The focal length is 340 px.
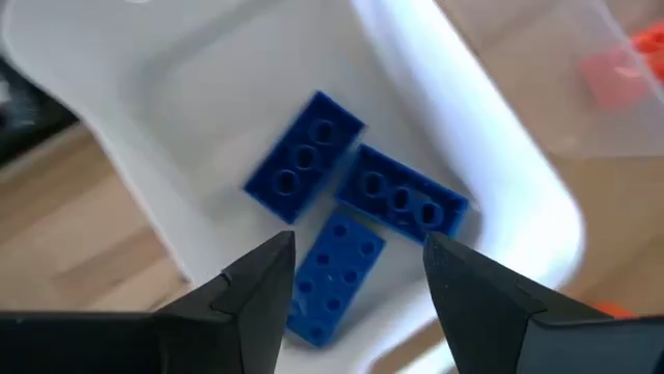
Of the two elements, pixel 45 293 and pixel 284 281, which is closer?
pixel 284 281

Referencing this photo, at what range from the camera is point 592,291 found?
7.75 inches

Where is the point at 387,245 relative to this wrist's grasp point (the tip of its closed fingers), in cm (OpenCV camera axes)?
(2.0, 1.3, 8.3)

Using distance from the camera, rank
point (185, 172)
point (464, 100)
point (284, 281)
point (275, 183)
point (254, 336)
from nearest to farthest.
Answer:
point (254, 336) → point (284, 281) → point (464, 100) → point (275, 183) → point (185, 172)

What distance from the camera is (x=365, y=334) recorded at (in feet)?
0.560

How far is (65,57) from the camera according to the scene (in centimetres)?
13.4

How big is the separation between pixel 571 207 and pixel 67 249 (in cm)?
24.8

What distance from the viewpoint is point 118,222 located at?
0.628 ft

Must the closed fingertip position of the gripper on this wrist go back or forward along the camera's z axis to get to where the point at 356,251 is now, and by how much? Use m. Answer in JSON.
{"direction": "forward", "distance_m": 0.061}

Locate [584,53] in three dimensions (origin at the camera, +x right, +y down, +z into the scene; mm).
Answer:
(155, -85, 206)

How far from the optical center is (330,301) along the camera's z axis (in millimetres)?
169

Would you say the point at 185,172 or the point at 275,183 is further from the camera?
the point at 185,172

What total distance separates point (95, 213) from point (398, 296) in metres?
0.179

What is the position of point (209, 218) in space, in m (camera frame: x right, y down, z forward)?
(-0.071, 0.016, 0.190)

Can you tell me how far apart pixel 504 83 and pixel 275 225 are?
0.162 metres

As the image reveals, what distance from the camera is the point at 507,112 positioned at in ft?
0.395

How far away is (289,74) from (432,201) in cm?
10.8

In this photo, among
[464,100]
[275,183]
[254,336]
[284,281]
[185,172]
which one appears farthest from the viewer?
[185,172]

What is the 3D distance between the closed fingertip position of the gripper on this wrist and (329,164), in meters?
0.071

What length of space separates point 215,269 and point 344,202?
0.073 metres

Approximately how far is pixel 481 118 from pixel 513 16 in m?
0.117

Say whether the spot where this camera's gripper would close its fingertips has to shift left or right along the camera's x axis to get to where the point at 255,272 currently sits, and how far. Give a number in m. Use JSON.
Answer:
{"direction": "left", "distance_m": 0.028}

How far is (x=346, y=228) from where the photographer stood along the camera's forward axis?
172 mm

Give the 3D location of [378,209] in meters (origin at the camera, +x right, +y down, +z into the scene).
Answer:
(0.023, 0.010, 0.174)

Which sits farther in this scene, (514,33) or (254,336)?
(514,33)

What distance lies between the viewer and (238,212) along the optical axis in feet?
0.627

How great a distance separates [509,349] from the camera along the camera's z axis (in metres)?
0.066
